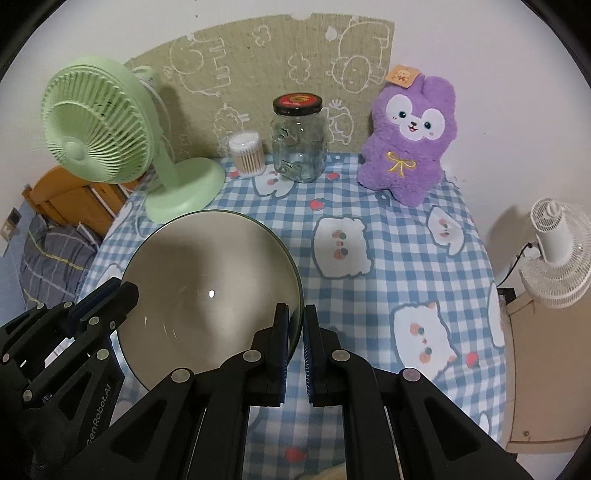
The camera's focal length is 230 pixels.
**Could you tell me how far apart the surface at [344, 247] and the surface at [217, 191] really are?**
240 millimeters.

**Tell me how far into the scene the surface at [217, 191] sits, measured from the camera.**
376 millimeters.

**Looking at this photo, what's the depth of the surface at [342, 292]?**
266 millimeters.

**Compare the depth of the surface at [120, 301] and the surface at [165, 324]; which is closer to the camera?**
The surface at [120, 301].

**Check if the surface at [344, 247] is closer to camera than the surface at [448, 360].**
No.

